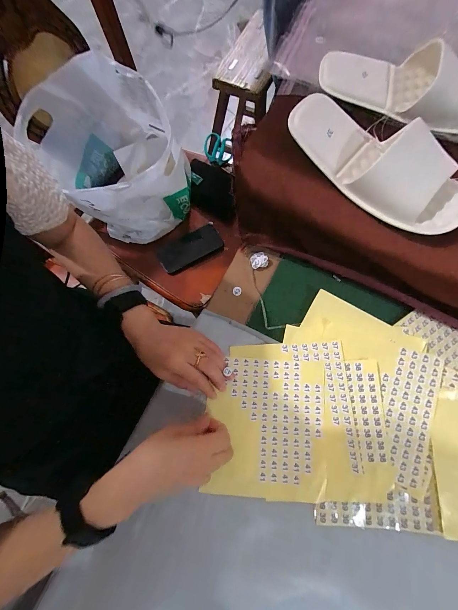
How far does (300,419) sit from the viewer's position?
0.349 metres

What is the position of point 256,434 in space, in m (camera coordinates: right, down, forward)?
(0.036, 0.170, 0.346)

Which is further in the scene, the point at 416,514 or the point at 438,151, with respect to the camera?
the point at 416,514

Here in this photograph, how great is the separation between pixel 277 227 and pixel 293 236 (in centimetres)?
2.5

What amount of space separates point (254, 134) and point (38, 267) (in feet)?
1.085

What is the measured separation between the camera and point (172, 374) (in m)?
0.348

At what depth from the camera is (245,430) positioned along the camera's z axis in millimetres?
348

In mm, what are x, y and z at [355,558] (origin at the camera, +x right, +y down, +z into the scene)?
(148, 297, 307)

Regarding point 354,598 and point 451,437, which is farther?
point 451,437

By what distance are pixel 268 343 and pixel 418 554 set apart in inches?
11.64

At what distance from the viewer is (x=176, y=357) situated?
1.096 ft

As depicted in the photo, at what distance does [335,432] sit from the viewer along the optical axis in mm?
343

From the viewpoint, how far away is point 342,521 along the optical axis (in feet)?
1.052

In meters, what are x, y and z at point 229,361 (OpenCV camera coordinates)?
(0.001, 0.081, 0.375)

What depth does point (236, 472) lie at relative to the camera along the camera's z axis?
1.091ft

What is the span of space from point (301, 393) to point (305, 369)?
33 millimetres

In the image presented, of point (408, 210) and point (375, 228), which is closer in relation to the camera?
point (408, 210)

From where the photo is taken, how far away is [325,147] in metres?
0.315

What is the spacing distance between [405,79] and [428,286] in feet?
0.915

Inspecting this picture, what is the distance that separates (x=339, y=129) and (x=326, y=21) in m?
0.222

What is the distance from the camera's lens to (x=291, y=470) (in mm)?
332
